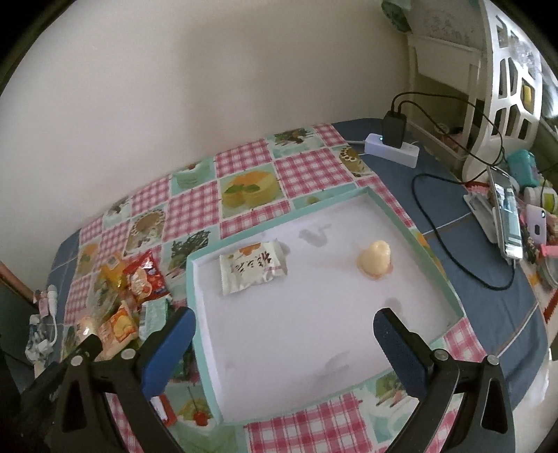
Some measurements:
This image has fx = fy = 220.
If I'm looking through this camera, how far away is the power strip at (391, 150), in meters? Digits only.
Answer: 0.351
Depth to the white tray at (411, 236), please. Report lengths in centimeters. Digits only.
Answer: 23.8
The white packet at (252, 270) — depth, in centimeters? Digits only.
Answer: 26.2
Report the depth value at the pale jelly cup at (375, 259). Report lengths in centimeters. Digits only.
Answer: 22.8
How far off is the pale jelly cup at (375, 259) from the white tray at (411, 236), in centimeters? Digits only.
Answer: 6.6
